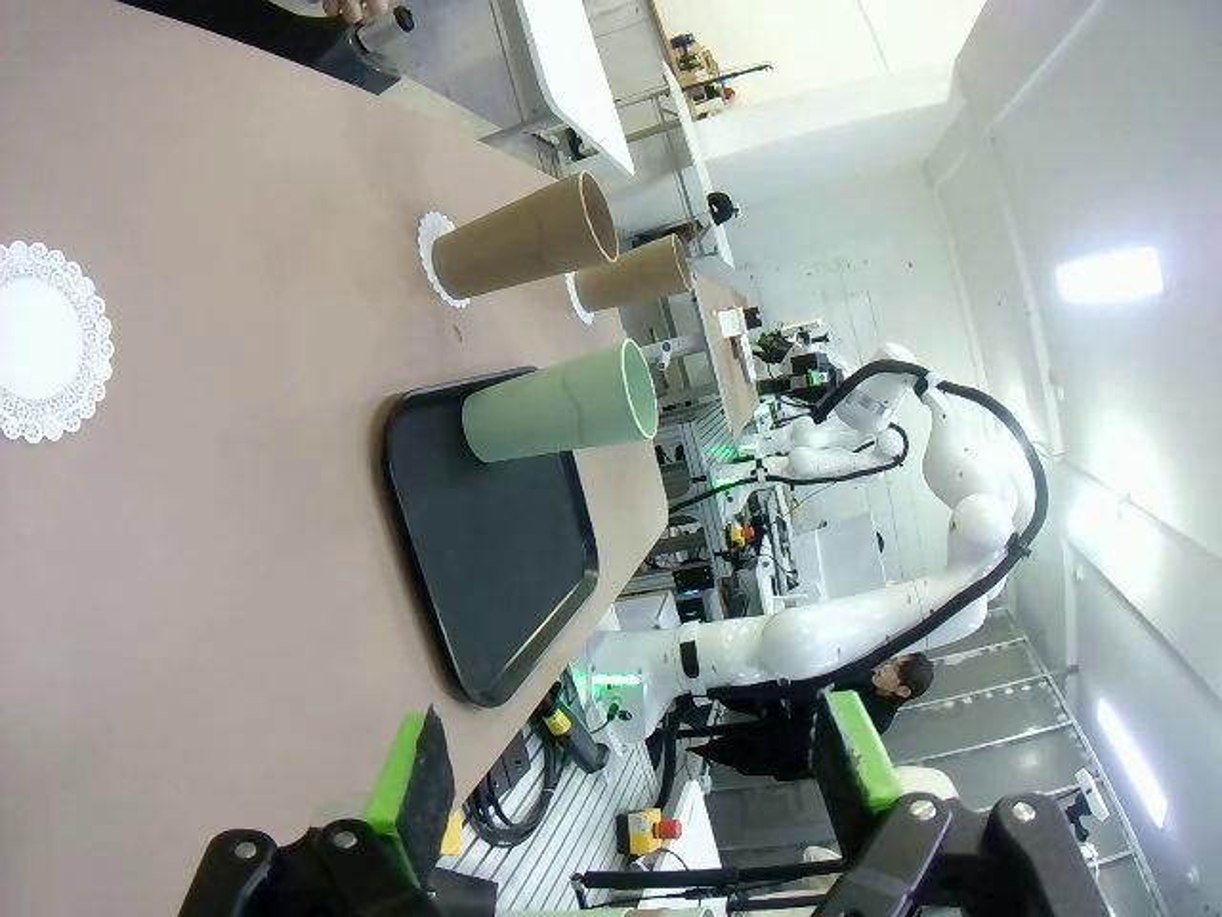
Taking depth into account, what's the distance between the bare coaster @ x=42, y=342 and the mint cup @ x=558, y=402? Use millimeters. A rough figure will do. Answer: About 389 mm apart.
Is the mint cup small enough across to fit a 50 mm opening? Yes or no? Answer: No.
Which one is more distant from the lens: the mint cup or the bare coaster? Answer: The mint cup is further.
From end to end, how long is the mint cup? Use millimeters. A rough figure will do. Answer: I'd say 171 mm.
